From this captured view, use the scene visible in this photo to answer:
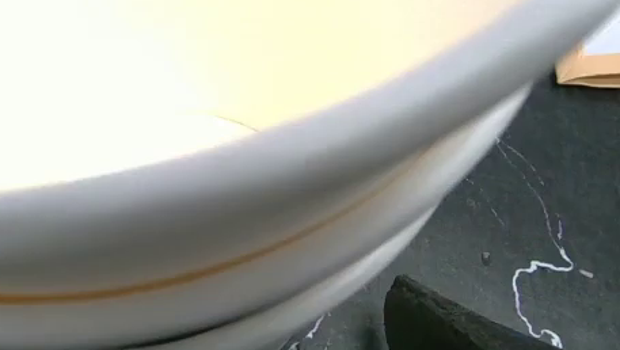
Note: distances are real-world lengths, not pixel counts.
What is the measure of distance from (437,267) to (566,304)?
0.036 m

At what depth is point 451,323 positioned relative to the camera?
11.3cm

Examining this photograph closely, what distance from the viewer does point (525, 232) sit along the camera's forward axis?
0.181 meters

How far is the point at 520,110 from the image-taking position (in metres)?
0.200

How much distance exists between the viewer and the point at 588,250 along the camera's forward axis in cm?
17.9

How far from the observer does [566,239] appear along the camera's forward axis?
181mm

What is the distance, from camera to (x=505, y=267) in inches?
6.88

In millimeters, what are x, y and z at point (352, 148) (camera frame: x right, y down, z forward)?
(3, -2, 47)

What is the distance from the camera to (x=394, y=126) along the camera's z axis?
48mm

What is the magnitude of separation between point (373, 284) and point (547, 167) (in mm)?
67

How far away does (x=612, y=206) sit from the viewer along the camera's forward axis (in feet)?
0.612

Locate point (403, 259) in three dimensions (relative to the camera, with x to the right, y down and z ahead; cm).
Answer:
(2.6, 2.5, 17.3)

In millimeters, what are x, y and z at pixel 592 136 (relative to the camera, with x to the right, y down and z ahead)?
(86, -11, 198)

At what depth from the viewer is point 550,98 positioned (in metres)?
0.204
